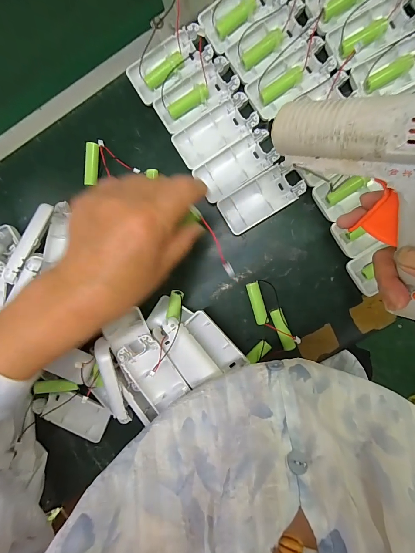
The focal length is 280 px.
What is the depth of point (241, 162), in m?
0.31
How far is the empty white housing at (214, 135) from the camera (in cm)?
31.6
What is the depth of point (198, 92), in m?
0.31
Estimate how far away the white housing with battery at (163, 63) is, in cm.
31.3
